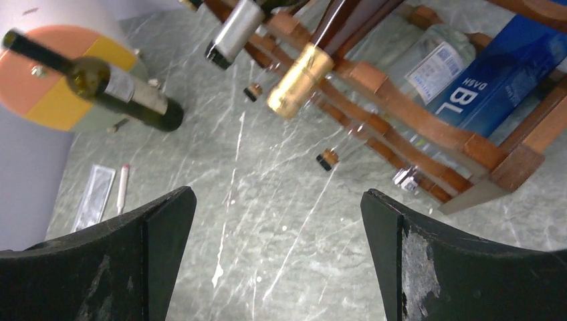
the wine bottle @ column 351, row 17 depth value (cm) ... 22.4
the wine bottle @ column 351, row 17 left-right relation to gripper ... right
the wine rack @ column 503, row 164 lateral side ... right
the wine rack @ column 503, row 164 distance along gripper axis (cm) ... 2.5
